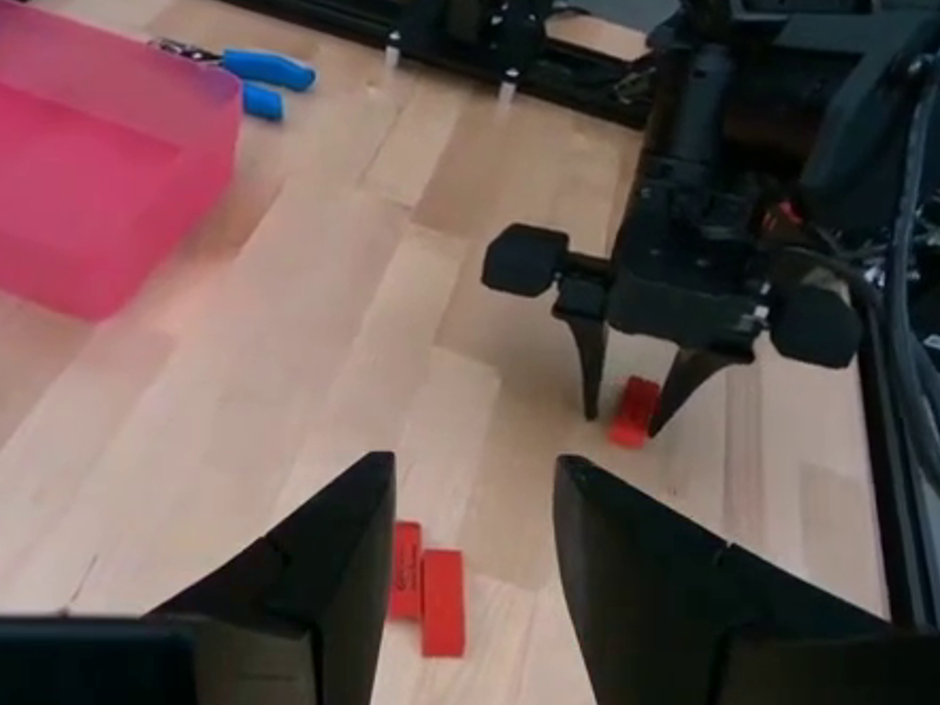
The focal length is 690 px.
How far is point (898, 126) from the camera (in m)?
0.263
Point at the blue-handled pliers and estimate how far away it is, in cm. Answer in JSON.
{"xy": [261, 67], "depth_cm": 55.8}
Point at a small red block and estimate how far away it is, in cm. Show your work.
Location: (446, 608)
Endpoints: (443, 550), (443, 657)
Apparent size = 657 − 550 = 107 px
Real size ≈ 5.0 cm
Distance = focal length × real size / apparent size = 690 × 5.0 / 107 = 32.2 cm
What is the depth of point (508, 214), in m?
0.518
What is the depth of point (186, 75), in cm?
46.4
